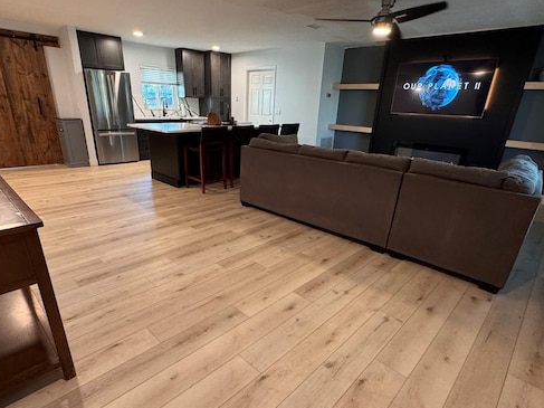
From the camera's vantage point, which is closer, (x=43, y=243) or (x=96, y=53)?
(x=43, y=243)

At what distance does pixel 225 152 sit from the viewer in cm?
459

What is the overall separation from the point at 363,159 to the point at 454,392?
1886mm

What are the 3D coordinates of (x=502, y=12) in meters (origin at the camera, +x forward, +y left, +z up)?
(3.87, -2.70, 2.22)

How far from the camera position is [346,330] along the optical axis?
1.78m

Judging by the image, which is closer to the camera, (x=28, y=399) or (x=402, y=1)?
(x=28, y=399)

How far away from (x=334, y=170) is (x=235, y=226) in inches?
46.6

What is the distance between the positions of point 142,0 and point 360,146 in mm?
4609

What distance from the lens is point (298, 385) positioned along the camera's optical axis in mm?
1394

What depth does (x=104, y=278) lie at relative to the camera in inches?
84.4

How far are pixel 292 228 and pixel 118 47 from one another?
5138 millimetres

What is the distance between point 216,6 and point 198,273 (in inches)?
132

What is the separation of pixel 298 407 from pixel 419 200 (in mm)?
1884

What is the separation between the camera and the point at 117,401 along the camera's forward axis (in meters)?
1.24

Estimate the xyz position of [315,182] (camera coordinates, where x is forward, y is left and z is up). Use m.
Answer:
(3.08, -0.43, 0.20)

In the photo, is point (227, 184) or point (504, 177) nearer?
point (504, 177)

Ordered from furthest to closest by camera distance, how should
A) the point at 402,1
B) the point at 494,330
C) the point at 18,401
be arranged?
1. the point at 402,1
2. the point at 494,330
3. the point at 18,401

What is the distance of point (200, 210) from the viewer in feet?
12.0

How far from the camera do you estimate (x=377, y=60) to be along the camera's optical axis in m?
6.06

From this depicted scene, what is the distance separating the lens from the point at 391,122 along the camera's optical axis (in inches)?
227

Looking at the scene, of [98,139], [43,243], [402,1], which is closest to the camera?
[43,243]

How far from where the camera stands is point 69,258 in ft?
7.87

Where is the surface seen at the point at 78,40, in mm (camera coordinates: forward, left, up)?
(5291, 3346, 2784)
